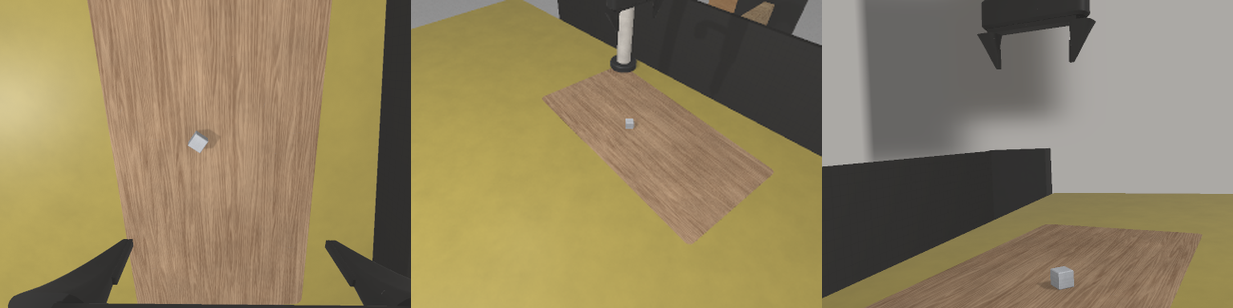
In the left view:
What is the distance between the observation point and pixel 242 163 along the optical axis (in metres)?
0.407

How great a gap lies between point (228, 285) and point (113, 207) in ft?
0.842

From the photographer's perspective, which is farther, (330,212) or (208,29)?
(330,212)

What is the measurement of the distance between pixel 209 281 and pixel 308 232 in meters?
0.202

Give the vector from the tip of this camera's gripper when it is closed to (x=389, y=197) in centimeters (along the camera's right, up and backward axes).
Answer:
(53.0, -8.5, -63.3)

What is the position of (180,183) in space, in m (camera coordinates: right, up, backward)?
(-0.039, -0.047, -0.414)

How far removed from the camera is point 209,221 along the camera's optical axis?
1.440 ft

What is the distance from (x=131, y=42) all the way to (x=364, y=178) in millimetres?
411

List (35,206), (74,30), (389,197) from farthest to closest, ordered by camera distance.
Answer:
1. (389,197)
2. (35,206)
3. (74,30)

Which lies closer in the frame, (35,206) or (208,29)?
(208,29)

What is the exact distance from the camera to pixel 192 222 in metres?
0.438

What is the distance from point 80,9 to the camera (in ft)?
1.091

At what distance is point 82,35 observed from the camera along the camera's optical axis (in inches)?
13.47

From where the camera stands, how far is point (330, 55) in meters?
0.359

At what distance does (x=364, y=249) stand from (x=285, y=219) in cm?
16.3

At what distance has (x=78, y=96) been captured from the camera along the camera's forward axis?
36.7 centimetres

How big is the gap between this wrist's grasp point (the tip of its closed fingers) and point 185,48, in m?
0.293

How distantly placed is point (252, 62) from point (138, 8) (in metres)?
0.165

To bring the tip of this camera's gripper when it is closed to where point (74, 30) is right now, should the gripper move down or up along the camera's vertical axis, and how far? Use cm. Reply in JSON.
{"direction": "up", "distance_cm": 20.6}

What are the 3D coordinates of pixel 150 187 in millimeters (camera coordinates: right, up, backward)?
(-88, -53, -415)

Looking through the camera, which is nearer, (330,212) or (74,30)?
(74,30)

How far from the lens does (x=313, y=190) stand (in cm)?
42.5

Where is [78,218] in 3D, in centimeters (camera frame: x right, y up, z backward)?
(-21.0, -10.7, -43.1)

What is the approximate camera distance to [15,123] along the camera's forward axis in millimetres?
377

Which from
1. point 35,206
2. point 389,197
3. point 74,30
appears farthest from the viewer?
point 389,197

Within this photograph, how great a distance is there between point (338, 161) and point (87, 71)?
398mm

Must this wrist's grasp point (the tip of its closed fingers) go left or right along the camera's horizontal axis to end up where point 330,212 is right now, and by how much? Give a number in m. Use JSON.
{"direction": "right", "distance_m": 0.201}
